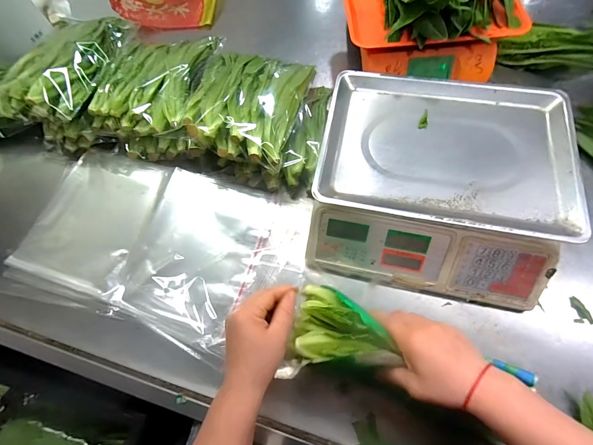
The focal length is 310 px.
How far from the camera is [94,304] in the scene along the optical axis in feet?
1.546

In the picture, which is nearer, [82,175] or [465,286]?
[465,286]

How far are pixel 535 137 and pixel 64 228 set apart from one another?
74.6 cm

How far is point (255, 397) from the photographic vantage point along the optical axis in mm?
300

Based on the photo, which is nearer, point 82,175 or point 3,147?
point 82,175

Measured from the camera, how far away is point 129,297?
0.473m

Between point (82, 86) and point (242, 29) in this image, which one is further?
point (242, 29)

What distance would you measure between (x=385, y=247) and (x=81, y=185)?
523 millimetres

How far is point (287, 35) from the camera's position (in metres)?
0.706

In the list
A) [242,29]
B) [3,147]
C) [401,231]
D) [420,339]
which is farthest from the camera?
[242,29]

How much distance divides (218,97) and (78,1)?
1.853 feet

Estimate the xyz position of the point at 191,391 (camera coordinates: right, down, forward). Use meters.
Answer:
(-0.145, 0.233, 0.421)

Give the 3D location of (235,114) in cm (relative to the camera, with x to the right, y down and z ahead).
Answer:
(-9.3, -16.6, 46.9)

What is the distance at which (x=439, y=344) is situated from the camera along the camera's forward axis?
324 mm

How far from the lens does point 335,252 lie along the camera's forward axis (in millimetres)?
460

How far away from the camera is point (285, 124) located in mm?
484

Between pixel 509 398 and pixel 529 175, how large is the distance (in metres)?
0.293

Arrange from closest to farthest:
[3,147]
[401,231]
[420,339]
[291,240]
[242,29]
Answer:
1. [420,339]
2. [401,231]
3. [291,240]
4. [3,147]
5. [242,29]

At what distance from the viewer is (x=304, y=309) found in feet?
1.201

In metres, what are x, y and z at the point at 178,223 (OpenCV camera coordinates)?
(-0.203, 0.001, 0.526)

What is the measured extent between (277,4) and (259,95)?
0.434 m

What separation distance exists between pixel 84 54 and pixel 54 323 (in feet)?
1.452

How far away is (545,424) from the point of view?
26.1 centimetres
